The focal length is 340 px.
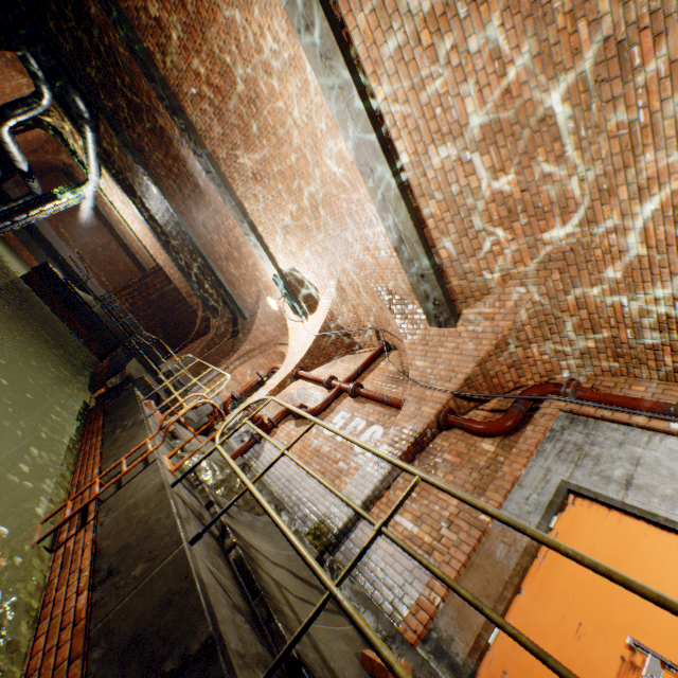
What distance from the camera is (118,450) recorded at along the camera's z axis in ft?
15.4

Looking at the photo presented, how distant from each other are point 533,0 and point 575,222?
2.08m

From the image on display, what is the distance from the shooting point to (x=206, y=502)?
4.17 meters

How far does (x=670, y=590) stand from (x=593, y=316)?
2.82 meters

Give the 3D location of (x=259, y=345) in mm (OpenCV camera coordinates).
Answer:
(-3170, 273, 13438)

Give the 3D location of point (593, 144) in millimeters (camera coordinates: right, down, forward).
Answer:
(2454, -1873, 3266)

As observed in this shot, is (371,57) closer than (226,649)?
No

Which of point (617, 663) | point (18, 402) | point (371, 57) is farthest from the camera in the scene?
point (18, 402)

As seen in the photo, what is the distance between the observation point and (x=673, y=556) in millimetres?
2811

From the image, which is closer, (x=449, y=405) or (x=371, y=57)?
(x=371, y=57)

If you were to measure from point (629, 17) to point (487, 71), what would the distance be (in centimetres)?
112

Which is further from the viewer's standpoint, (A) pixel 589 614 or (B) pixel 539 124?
(B) pixel 539 124

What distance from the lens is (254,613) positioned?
8.40 ft

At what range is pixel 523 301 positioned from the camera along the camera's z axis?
456 cm

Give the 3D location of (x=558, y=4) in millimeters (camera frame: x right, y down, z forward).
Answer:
(1862, -2831, 2871)

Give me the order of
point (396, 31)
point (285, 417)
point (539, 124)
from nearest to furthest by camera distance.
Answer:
1. point (539, 124)
2. point (396, 31)
3. point (285, 417)

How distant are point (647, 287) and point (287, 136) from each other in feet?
19.3

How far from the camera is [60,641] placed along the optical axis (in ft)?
7.53

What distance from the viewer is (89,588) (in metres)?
2.61

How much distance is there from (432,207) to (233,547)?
4679 millimetres

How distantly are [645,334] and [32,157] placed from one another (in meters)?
30.3

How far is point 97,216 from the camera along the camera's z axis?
87.8 ft

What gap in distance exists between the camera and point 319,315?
9.08m
